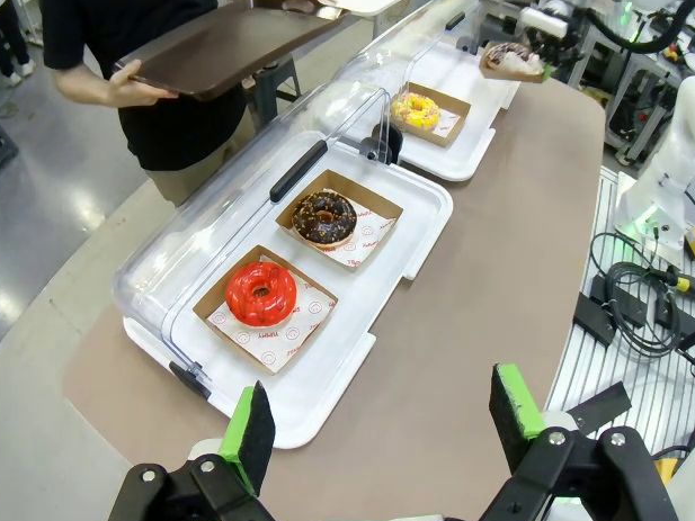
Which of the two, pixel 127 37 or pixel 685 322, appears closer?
pixel 127 37

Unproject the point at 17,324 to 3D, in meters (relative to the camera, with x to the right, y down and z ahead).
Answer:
(-1.468, 0.283, 1.377)

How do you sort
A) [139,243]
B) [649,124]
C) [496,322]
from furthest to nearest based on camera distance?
1. [649,124]
2. [139,243]
3. [496,322]

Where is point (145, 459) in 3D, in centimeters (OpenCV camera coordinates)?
(-24.9, 24.7, 42.0)

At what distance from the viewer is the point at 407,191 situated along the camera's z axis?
640 mm

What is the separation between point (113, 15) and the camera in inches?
21.53

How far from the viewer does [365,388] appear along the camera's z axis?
0.489m

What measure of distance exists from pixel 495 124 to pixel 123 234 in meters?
1.584

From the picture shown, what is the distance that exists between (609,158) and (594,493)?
2.642 meters

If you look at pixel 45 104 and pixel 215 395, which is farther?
pixel 45 104

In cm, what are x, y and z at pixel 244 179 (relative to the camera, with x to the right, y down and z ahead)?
(-10.6, -8.5, 41.1)

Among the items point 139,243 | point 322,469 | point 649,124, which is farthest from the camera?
point 649,124

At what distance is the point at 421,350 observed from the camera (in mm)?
519

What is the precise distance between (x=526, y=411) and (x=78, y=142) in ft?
8.530

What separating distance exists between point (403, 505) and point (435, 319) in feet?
0.818

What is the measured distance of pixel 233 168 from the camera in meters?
0.432

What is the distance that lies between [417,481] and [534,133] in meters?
0.703

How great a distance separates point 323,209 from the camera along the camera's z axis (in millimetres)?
594

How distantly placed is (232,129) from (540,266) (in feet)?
2.393

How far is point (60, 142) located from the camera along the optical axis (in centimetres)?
197.9

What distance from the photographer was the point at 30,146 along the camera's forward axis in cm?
196.8

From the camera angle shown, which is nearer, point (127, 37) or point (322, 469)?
point (322, 469)

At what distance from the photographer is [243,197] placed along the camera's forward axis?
39.0cm
